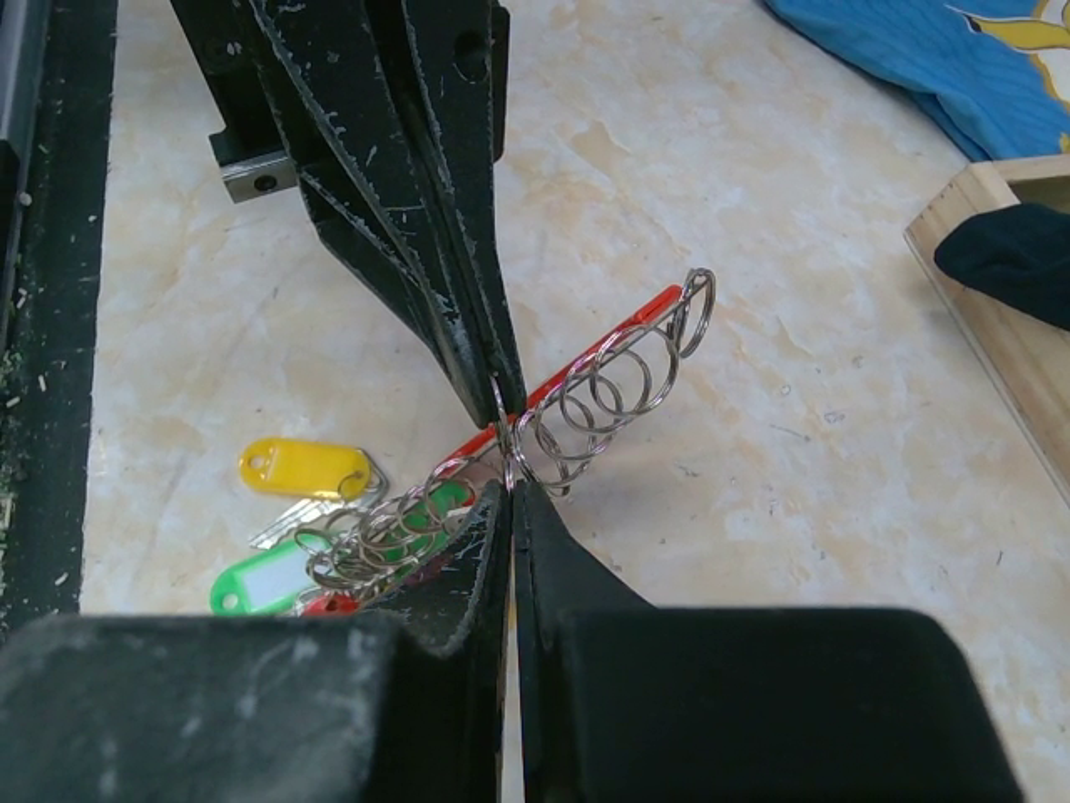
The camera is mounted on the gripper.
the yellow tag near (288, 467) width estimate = 2.0 cm
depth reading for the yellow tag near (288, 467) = 24.5 cm
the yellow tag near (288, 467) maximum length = 5.0 cm
